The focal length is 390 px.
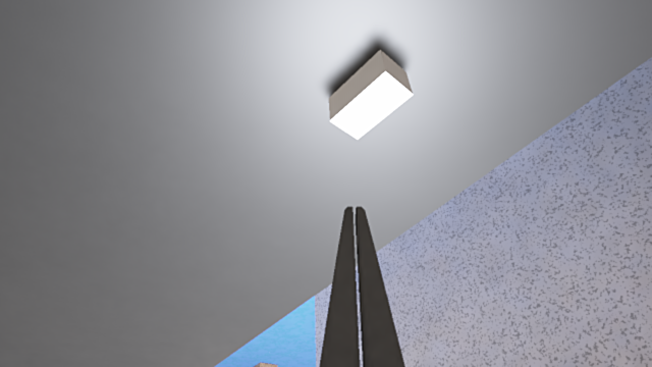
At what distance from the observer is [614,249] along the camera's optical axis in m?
0.490

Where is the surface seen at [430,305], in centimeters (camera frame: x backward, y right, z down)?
(-71.3, 19.2, 22.4)

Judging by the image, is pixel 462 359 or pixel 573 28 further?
pixel 462 359

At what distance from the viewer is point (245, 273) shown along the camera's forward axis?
37.0 cm

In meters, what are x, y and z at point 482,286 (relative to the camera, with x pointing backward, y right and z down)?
(-0.634, 0.256, 0.169)

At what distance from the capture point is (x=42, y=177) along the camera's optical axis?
25.8 cm

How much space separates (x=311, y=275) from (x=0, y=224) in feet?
0.837

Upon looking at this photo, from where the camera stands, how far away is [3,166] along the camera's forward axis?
248mm

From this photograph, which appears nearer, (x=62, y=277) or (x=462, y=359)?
(x=62, y=277)

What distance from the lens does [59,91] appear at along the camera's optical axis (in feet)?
0.678

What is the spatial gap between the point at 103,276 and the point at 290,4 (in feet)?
1.044

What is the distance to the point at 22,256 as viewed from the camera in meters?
0.331

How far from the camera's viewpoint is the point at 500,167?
68.3cm

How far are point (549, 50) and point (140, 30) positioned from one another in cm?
20.3

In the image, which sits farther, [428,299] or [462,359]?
[428,299]

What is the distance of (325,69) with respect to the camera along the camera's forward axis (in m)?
0.203

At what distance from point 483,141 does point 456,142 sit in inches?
0.67

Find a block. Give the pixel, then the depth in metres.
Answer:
(369, 95), 0.192 metres
